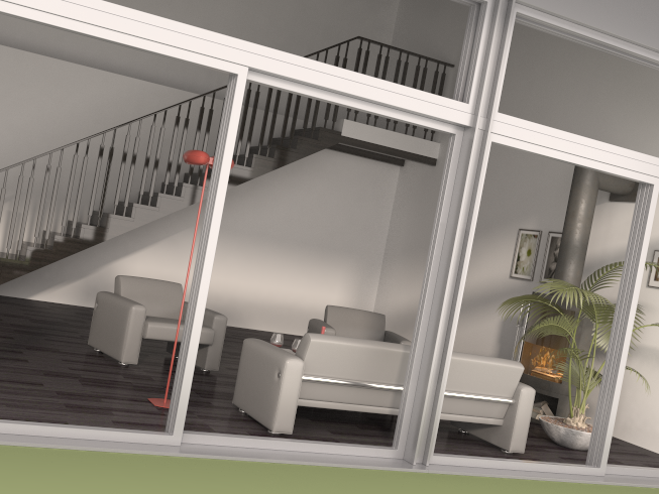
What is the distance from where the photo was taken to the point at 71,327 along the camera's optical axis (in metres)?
9.32

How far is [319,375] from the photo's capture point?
19.8 ft

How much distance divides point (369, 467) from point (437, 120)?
222cm

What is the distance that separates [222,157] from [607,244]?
17.5 ft

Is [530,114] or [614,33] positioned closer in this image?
[614,33]

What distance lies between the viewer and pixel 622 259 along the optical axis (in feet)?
29.2

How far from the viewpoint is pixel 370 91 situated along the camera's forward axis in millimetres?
5425

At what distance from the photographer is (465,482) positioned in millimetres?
5577

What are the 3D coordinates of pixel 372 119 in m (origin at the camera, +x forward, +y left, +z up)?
(14.13, -0.68, 2.01)

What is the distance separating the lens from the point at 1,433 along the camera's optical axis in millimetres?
4667

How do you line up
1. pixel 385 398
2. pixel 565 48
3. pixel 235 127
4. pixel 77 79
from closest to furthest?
pixel 235 127
pixel 385 398
pixel 565 48
pixel 77 79

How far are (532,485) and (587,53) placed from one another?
5697 millimetres

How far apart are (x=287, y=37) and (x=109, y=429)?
31.0ft

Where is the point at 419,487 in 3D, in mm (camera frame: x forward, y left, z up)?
(5235, -528, -1417)

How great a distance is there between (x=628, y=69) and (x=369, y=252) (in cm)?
497

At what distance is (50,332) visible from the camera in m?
8.71

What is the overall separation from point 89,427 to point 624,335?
381 centimetres

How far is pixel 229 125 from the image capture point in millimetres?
5071

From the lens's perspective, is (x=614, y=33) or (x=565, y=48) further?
(x=565, y=48)

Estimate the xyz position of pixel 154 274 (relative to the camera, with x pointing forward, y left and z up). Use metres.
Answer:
(11.81, 2.31, -0.37)

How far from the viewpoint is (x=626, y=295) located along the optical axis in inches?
257

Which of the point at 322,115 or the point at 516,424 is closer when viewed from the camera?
the point at 516,424

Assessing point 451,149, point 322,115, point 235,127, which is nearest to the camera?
point 235,127
